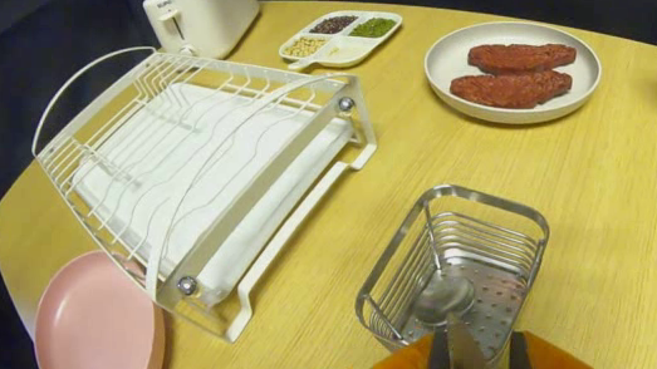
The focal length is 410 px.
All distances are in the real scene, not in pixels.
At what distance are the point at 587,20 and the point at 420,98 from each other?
0.360 meters

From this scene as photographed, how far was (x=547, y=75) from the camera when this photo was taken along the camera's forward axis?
37.6 centimetres

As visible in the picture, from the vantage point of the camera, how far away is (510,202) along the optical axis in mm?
226

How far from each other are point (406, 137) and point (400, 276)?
18.7 centimetres

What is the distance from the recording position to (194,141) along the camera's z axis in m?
0.489

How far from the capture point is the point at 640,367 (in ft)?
0.634

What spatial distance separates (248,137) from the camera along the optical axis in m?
0.452

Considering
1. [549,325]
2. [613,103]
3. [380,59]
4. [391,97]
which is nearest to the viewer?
[549,325]

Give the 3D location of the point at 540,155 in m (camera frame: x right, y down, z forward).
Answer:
(0.192, -0.031, 0.339)

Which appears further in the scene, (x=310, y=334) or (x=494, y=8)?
(x=494, y=8)

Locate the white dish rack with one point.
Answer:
(205,165)

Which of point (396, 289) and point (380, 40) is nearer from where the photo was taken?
point (396, 289)

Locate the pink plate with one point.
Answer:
[99,336]

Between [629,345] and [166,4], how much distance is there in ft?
2.405

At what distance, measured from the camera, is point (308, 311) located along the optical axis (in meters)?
0.308

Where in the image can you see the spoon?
[460, 340]

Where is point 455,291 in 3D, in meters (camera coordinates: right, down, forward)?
(0.083, 0.086, 0.267)

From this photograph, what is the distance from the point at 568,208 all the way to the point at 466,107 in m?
0.155

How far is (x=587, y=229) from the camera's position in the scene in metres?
0.277

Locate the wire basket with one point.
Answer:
(454, 257)

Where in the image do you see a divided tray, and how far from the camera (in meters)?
(341, 37), 0.570 meters

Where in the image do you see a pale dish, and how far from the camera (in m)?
(447, 65), 0.459 m

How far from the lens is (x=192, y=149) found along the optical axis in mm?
477
